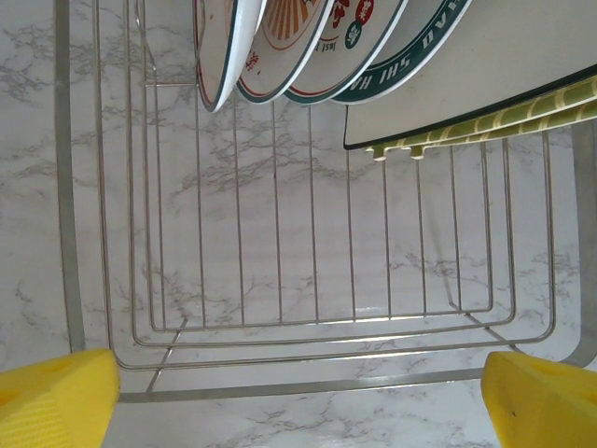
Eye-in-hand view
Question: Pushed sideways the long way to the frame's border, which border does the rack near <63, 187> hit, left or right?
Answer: Right

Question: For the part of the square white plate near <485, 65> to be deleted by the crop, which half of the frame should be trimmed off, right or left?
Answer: Right

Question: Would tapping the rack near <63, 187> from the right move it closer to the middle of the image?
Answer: No

